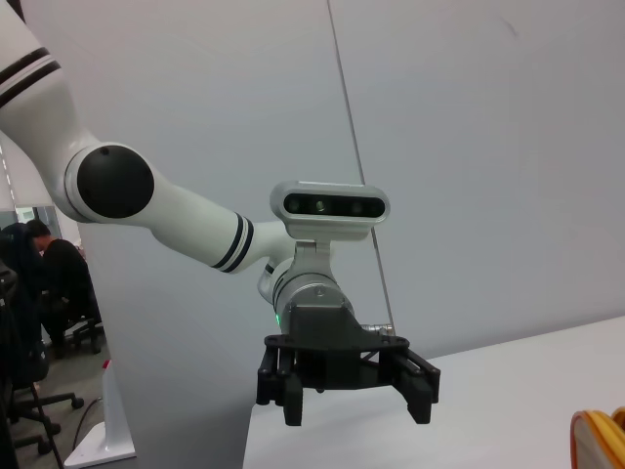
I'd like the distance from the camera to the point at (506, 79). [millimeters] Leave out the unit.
820
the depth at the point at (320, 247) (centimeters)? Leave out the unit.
49.8
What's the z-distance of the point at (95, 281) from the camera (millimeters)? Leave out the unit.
796
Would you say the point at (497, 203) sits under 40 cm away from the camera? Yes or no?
No.
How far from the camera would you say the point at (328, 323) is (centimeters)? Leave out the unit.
42.3
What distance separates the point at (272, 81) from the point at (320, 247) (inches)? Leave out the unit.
14.5
